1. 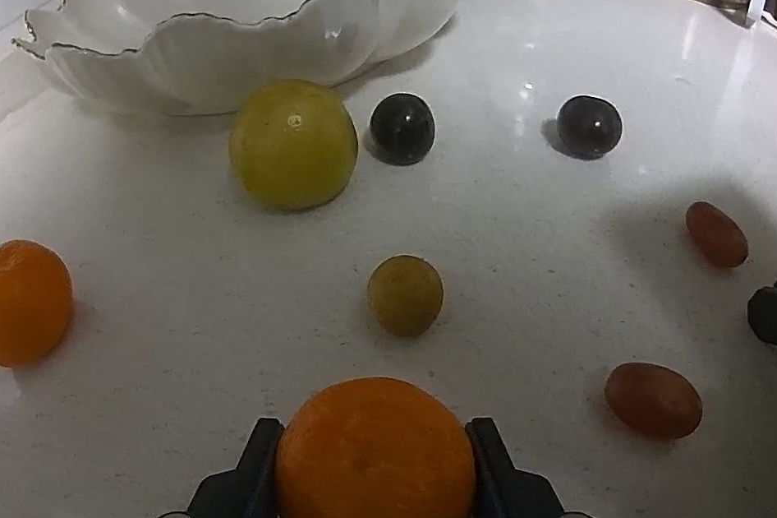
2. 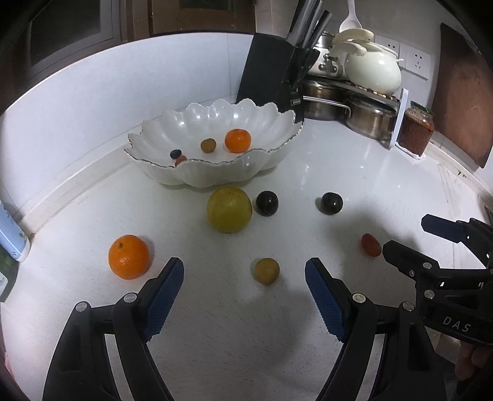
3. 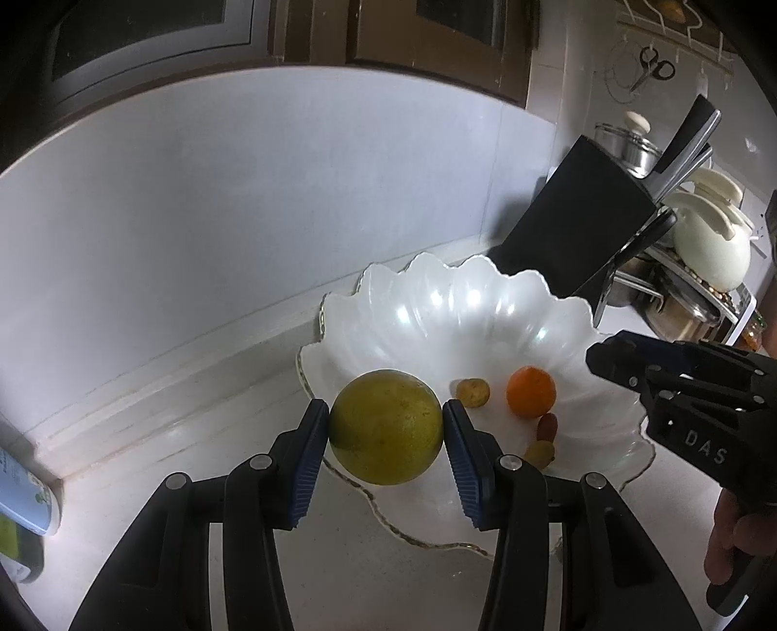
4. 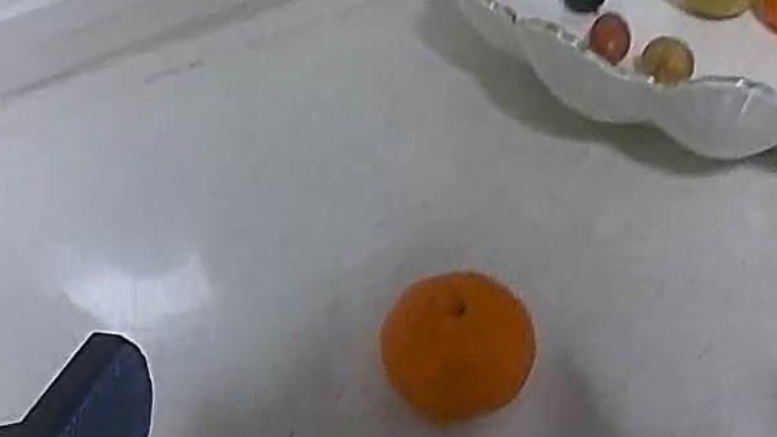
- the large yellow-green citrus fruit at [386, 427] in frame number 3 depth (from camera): 95 millimeters
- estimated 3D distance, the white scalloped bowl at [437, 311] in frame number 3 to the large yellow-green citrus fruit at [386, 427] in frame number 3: 214 millimeters
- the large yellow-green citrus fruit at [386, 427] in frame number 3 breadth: 41 millimeters
